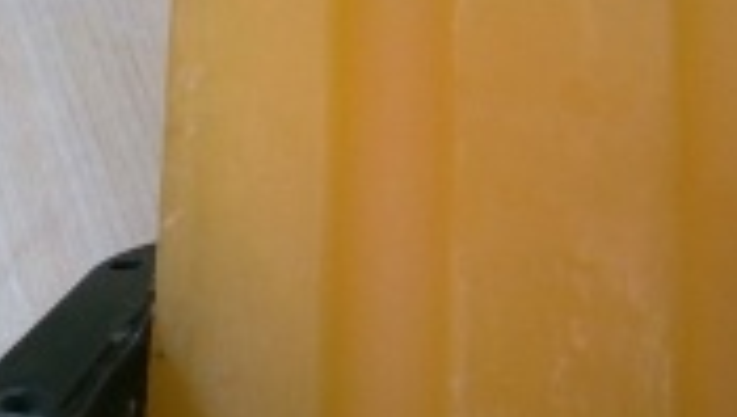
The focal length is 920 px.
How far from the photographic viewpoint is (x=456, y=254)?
2.85 inches

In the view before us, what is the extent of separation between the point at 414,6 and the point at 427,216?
0.018m

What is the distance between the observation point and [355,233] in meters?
0.075

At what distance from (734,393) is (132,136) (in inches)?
5.28

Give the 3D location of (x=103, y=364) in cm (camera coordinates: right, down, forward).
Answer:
(-2.0, 1.2, 7.2)

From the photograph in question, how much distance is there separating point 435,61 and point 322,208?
0.050 ft

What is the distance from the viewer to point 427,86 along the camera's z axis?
76mm

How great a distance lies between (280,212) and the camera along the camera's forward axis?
76mm

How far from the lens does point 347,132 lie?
7.6 cm

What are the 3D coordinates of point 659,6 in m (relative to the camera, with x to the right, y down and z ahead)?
(0.024, -0.017, 0.075)

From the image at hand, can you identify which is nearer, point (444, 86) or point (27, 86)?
point (444, 86)

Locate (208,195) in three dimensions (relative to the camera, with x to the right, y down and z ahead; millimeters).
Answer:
(-13, -1, 76)

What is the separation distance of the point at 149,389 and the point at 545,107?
0.130ft

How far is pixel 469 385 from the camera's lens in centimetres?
7.1

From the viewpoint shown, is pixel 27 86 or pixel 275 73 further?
pixel 27 86

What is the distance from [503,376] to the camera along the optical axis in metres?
0.071

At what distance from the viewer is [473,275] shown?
0.236 ft

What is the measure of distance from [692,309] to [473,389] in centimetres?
1.9

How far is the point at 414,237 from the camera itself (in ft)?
0.242

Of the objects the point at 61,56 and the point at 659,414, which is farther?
the point at 61,56

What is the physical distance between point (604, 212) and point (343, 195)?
2.1 centimetres
